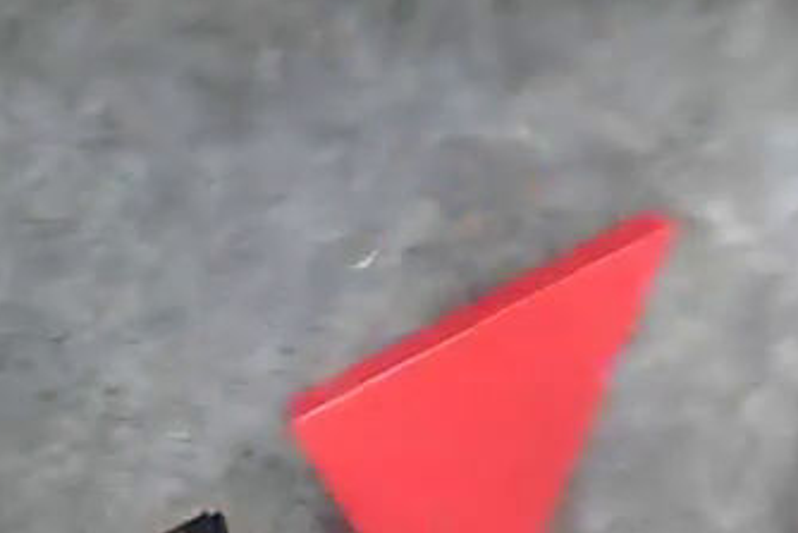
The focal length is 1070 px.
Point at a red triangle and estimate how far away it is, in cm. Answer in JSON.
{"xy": [443, 443], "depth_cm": 18.2}
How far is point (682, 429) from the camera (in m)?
0.190
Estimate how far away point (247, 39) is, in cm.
16.0
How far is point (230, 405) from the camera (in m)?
0.182
